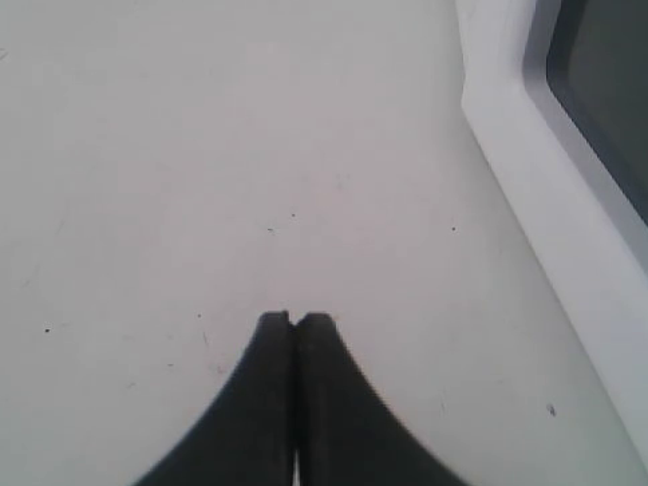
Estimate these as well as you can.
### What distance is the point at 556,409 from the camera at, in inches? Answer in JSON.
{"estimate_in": 10.3}

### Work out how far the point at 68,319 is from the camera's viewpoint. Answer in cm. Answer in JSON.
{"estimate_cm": 28.4}

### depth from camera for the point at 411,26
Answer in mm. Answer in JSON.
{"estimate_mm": 471}

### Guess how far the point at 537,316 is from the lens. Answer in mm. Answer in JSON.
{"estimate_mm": 293}

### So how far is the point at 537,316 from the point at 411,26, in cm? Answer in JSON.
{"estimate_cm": 26.1}

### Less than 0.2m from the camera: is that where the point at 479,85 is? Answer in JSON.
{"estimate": false}

